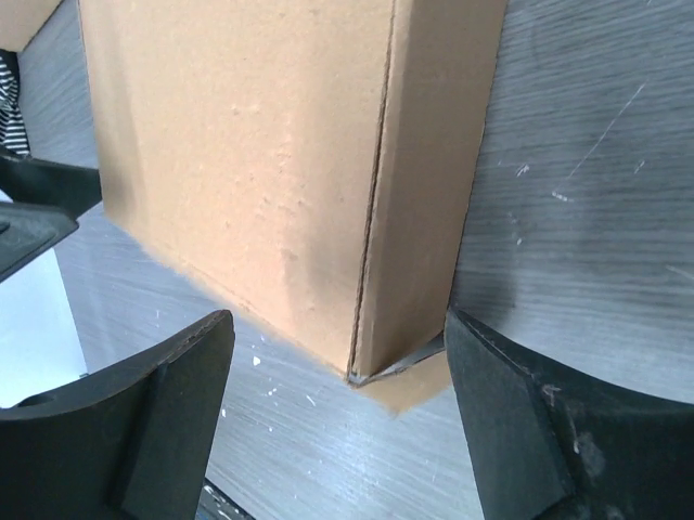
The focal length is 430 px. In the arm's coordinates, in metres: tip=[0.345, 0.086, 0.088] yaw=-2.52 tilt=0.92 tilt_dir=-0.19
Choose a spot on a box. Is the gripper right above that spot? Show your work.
Box: pixel (290, 143)
Where the gripper would land: (350, 309)
Offset right in the picture: about -0.029 m
Offset up in the picture: about 0.060 m
Picture right, in the arm's axes = (cos(yaw), sin(yaw)) = (cos(-2.52), sin(-2.52)) = (-0.813, -0.582)
Picture up, in the arm's axes = (-sin(yaw), cos(yaw)) = (0.582, -0.813)
Move = offset right * picture right + offset up * picture up = -0.029 * (-0.813, -0.582) + 0.060 * (0.582, -0.813) = (0.058, -0.032) m
New position = tip + move = (0.345, 0.086) + (0.058, -0.032) = (0.403, 0.054) m
Length of the move = sqrt(0.058^2 + (-0.032)^2) = 0.066 m
Lined up (within 0.02 m)? 0.066 >= 0.02, so no
